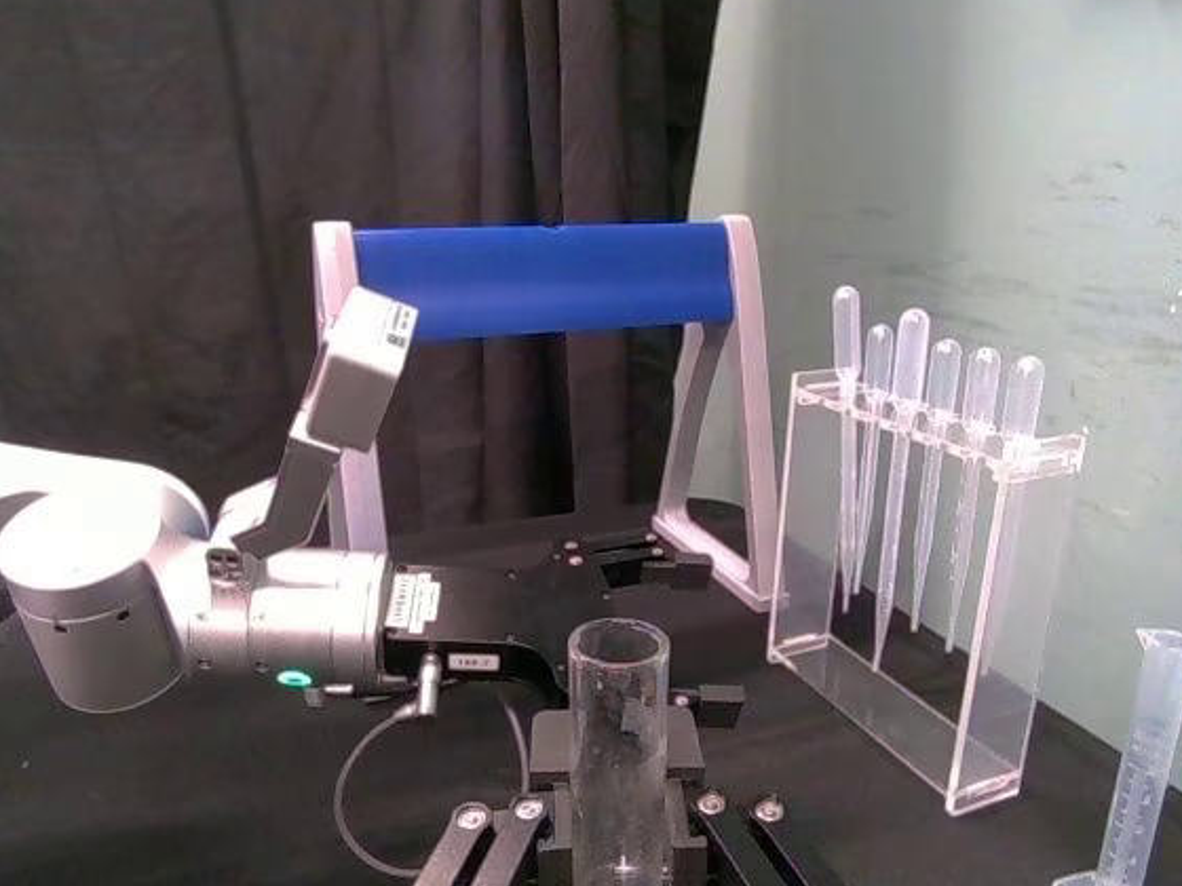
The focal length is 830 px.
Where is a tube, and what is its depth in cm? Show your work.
Position in the image: (619, 771)
Endpoints: (571, 769), (668, 768)
Size in the image = sqrt((668 - 571)^2 + (769 - 768)^2) = 97 px
Real size: about 1.7 cm
Depth = focal length * real size / size in the image = 830 * 1.7 / 97 = 14.5 cm
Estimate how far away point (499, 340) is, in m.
0.999
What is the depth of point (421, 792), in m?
0.426
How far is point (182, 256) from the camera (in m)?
1.099
